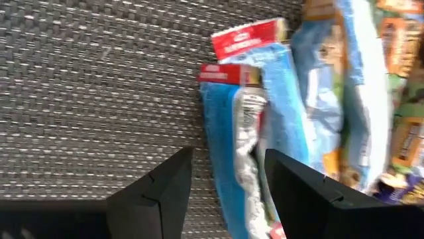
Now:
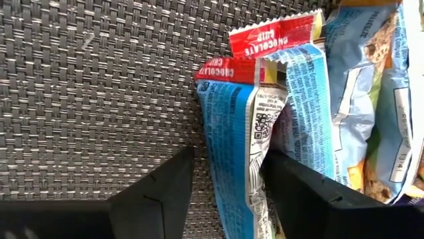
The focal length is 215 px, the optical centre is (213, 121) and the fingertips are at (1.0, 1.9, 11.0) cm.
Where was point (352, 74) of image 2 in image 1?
[313, 73]
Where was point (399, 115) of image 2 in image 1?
[361, 108]
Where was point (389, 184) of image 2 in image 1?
[358, 169]
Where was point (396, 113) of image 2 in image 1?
[359, 106]
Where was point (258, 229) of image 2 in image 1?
[249, 206]
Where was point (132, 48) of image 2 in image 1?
[139, 57]
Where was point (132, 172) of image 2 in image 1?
[139, 159]
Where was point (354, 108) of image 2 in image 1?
[320, 102]
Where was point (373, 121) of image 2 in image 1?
[340, 114]
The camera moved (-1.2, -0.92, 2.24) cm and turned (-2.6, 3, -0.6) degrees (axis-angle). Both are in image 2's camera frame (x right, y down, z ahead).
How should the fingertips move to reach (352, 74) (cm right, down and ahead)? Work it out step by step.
In image 1: (313, 73)
Lens distortion: small
With the camera's turn undone = (313, 73) rotated by (2.6, -3, 0.6) degrees = (301, 65)
Disparity in x = 301 - 352 = -51 px
Pixels from centre = 301 - 213 = 88 px
Depth = (focal length * move right - pixels from centre * move ahead) / disparity = (215 * (-1.2) - 88 * 2.24) / (-51) = (-258 - 197.12) / (-51) = -455.12 / (-51) = 8.9 cm
Right of the camera = (x - centre x) * depth / focal length = (352 - 213) * 8.9 / 215 = 5.8 cm
Down from the camera = (y - centre y) * depth / focal length = (74 - 121) * 8.9 / 215 = -1.9 cm
From the fingertips = (right, down, depth) - fingertips = (5.8, -1.9, 8.9) - (1.0, 1.9, 11.0) = (4.8, -3.8, -2.1) cm
Between the fingers? no
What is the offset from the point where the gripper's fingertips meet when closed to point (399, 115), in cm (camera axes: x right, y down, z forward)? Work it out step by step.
In image 1: (361, 108)
Lens distortion: small
With the camera's turn undone = (361, 108) rotated by (2.6, -3, 0.6) degrees = (346, 100)
Disparity in x = 346 - 399 = -53 px
Pixels from centre = 346 - 213 = 133 px
Depth = (focal length * move right - pixels from centre * move ahead) / disparity = (215 * (-1.2) - 133 * 2.24) / (-53) = (-258 - 297.92) / (-53) = -555.92 / (-53) = 10.5 cm
Right of the camera = (x - centre x) * depth / focal length = (399 - 213) * 10.5 / 215 = 9.1 cm
Down from the camera = (y - centre y) * depth / focal length = (115 - 121) * 10.5 / 215 = -0.3 cm
From the fingertips = (right, down, depth) - fingertips = (9.1, -0.3, 10.5) - (1.0, 1.9, 11.0) = (8.1, -2.2, -0.5) cm
Between the fingers? no
